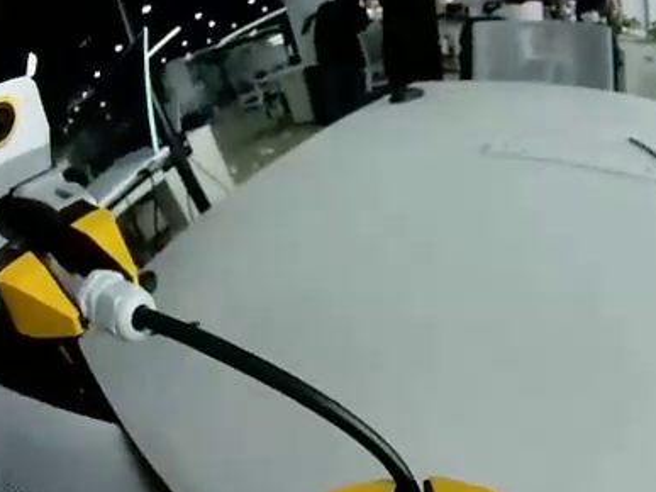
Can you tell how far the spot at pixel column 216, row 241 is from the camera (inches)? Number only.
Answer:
21.5
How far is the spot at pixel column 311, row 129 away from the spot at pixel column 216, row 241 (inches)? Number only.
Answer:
138.0
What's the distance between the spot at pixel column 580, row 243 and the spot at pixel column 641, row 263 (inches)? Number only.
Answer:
2.6
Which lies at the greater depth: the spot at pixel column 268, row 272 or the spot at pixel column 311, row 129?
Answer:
spot at pixel column 311, row 129
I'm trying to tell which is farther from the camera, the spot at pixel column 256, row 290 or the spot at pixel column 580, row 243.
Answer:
spot at pixel column 256, row 290
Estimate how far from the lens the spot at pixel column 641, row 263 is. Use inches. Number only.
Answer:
9.4
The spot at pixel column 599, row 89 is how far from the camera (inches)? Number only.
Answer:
29.9
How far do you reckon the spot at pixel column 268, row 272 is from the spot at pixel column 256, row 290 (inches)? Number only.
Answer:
1.2
